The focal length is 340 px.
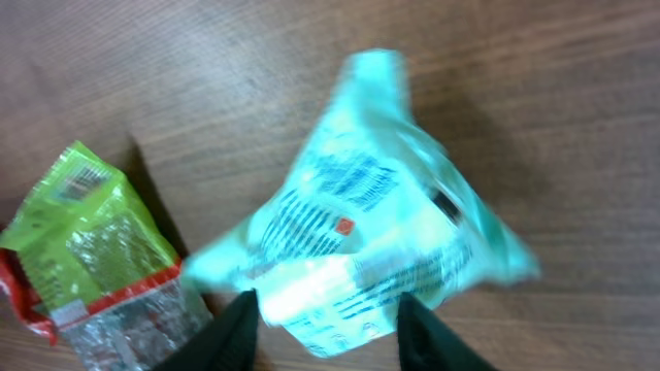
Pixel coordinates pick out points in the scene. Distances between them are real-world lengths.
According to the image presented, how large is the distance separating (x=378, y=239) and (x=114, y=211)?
0.158m

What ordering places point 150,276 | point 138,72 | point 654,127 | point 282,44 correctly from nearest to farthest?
point 654,127 < point 282,44 < point 138,72 < point 150,276

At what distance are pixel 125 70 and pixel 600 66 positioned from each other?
198 millimetres

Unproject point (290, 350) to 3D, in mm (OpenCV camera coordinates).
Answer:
(-21, 94, 188)

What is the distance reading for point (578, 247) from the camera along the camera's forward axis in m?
0.119

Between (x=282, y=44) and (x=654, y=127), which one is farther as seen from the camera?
(x=282, y=44)

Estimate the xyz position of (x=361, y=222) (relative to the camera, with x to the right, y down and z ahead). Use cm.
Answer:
(1.0, 1.0, 9.3)

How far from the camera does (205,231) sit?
0.182 meters

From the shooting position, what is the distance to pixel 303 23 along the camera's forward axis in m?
0.129

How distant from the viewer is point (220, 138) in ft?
0.525

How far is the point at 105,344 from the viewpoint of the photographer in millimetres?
217

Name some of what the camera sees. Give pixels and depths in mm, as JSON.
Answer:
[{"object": "teal snack packet", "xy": [360, 227], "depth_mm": 93}]

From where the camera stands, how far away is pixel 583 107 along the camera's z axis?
0.349 ft

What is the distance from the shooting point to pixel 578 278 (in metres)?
0.123

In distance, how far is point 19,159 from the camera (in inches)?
8.78

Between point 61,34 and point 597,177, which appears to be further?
point 61,34

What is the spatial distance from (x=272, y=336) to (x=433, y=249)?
0.132 meters
